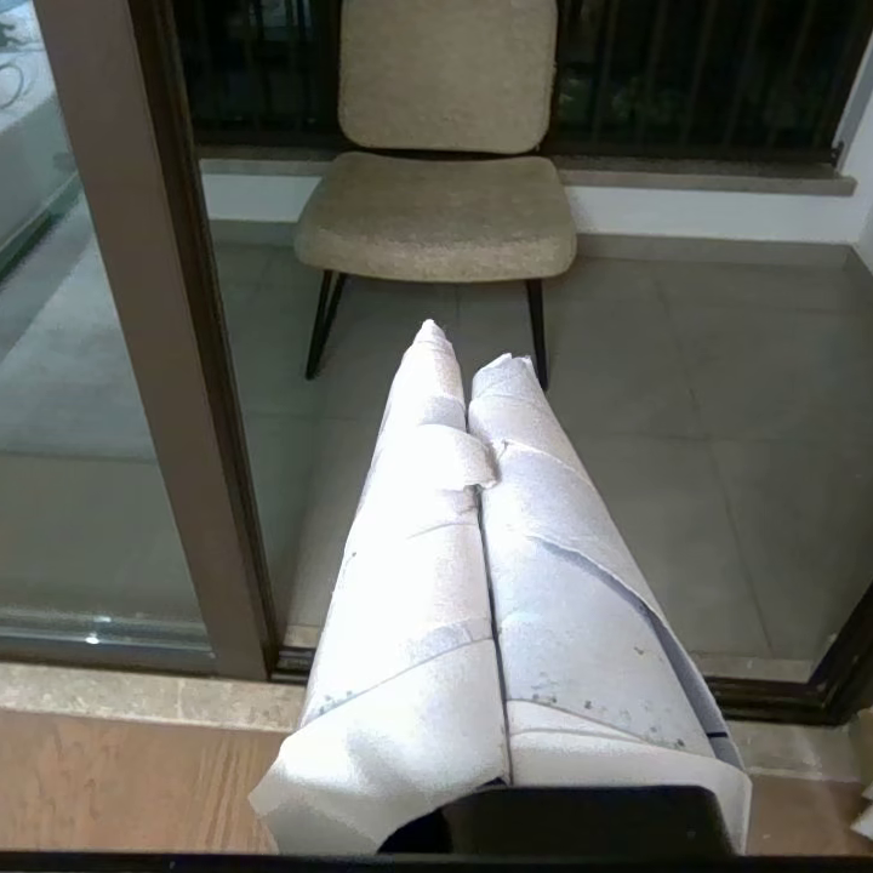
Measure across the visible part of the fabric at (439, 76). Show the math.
Physical size ≈ 52.3 cm
Edge pixels: (341, 76), (552, 76)
Size in pixels = 552 - 341 = 211 px
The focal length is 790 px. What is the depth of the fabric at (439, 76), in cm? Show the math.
Distance from the camera = focal length × physical size / size in pixels = 790 × 52.3 / 211 = 195.8 cm
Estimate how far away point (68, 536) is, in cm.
116.3
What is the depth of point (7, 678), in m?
1.33
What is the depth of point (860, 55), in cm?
208.4
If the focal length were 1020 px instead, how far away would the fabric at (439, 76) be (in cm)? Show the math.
Distance from the camera = focal length × physical size / size in pixels = 1020 × 52.3 / 211 = 252.8 cm
